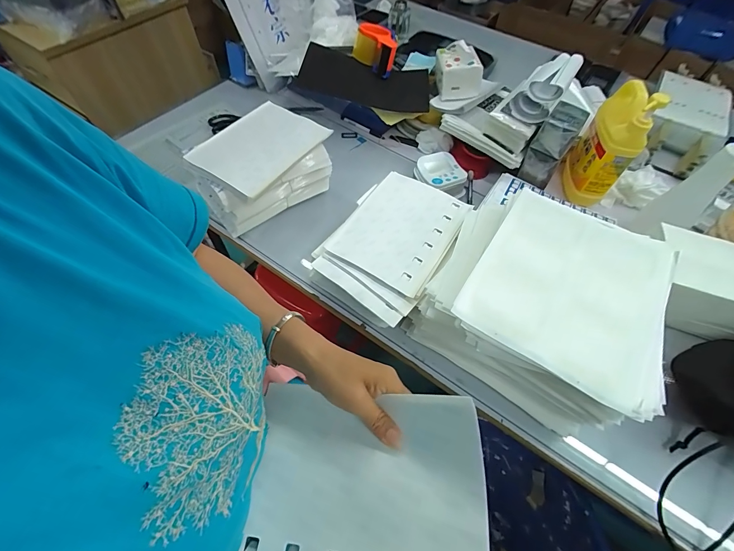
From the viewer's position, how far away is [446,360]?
0.565 meters

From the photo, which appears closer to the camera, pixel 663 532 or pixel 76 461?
pixel 76 461

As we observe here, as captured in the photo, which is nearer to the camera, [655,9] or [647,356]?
[647,356]

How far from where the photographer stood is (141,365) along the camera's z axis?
209 millimetres

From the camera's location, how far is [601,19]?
1.858 meters

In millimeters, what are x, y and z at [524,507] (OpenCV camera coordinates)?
(366, 540, 804)

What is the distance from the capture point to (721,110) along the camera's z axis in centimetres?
84.6

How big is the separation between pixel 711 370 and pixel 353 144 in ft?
2.525

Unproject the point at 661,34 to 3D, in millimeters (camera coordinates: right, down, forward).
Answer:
(1500, -1230, 1762)

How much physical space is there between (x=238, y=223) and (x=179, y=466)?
19.95 inches

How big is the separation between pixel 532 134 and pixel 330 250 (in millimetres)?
468

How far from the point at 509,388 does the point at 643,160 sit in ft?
2.111

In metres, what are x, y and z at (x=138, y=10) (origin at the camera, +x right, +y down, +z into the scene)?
(-0.741, -0.859, 1.121)

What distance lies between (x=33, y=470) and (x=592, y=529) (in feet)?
2.652

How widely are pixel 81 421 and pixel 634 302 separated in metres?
0.567

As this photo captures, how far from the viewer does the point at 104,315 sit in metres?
0.196

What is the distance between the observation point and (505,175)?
2.392ft

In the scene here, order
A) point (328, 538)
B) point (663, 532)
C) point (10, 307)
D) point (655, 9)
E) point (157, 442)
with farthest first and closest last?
1. point (655, 9)
2. point (663, 532)
3. point (328, 538)
4. point (157, 442)
5. point (10, 307)

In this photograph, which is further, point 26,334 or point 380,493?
point 380,493

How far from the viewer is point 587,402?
0.422 m

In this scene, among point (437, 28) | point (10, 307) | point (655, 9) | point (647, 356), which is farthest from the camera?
point (655, 9)

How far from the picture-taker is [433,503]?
28.5cm

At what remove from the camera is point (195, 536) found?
21.6 cm
